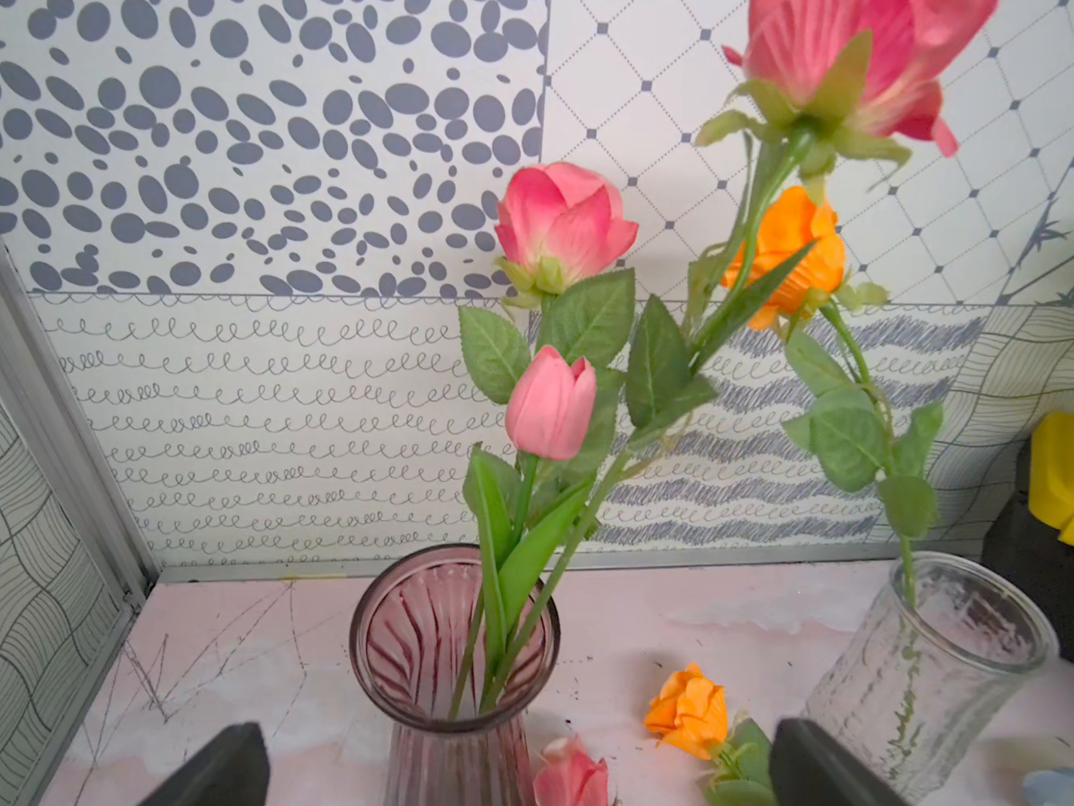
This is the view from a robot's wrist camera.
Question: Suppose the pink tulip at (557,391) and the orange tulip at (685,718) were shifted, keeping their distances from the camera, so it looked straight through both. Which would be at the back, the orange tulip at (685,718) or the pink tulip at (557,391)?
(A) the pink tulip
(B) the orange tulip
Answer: (B) the orange tulip

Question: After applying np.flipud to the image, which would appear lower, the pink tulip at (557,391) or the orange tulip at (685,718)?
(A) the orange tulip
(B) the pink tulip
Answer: (B) the pink tulip

